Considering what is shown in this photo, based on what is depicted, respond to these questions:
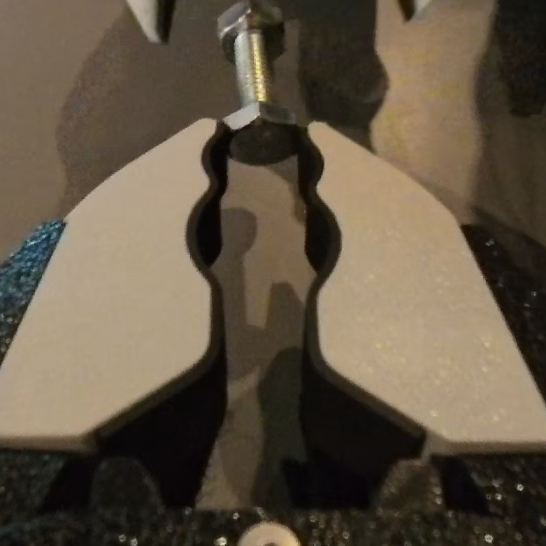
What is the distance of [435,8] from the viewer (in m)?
0.210

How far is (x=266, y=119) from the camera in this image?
11.9cm

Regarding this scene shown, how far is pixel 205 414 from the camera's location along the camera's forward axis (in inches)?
3.09

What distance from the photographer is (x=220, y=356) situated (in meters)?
0.077

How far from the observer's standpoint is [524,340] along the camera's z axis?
3.09 inches

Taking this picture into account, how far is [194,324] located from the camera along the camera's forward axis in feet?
0.260

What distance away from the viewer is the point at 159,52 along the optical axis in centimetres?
20.4

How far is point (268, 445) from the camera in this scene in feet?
0.520

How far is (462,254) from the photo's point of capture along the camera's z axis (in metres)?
0.090
